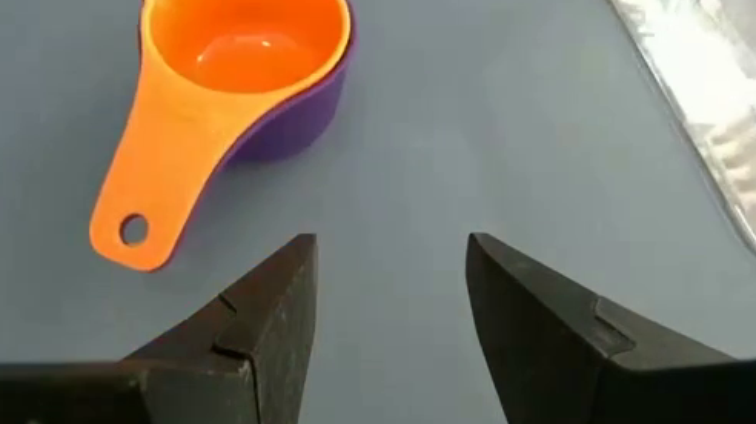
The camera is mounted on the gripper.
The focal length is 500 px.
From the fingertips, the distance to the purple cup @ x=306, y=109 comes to 4.5 inches.
